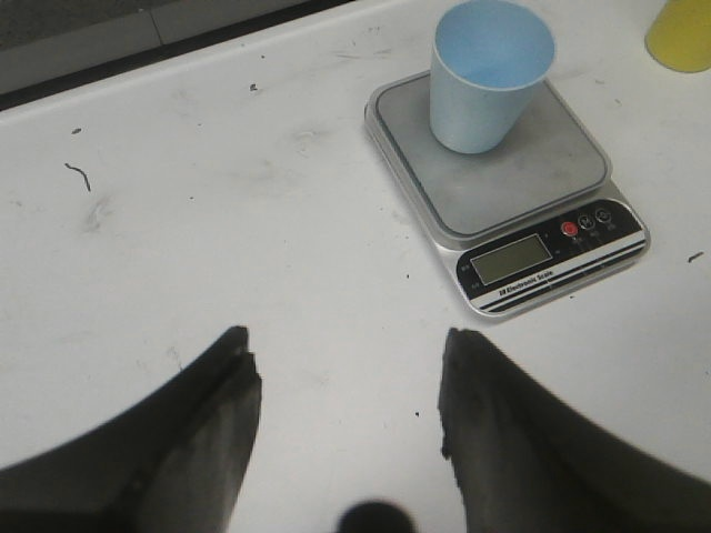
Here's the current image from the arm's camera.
- Estimate depth: the surface at x=152, y=122.
[A] 84.0 inches [B] 182.6 inches [C] 38.6 inches [D] 17.8 inches
- D
- Work out how far the surface at x=152, y=122 is from the surface at x=109, y=108.
[A] 1.6 inches [B] 0.7 inches [C] 3.5 inches [D] 7.7 inches
- A
- Estimate how far from the lens the surface at x=299, y=347 is.
[A] 9.0 inches [B] 14.6 inches
- B
- Depth-wise, the surface at x=302, y=428 or the surface at x=109, y=108: which comes first?
[A] the surface at x=302, y=428 [B] the surface at x=109, y=108
- A
- Estimate how far from the lens the surface at x=16, y=409 is.
[A] 6.8 inches [B] 13.7 inches
- B
- In this photo, does the surface at x=58, y=352 lie less than 6 inches from the point the shot was taken from?
[A] Yes [B] No
- B
- the depth at the surface at x=656, y=209?
[A] 16.7 inches [B] 3.7 inches [C] 6.1 inches [D] 10.1 inches
- A
- The surface at x=299, y=347 is how far from the surface at x=656, y=209?
[A] 23.5 inches [B] 11.5 inches
- B
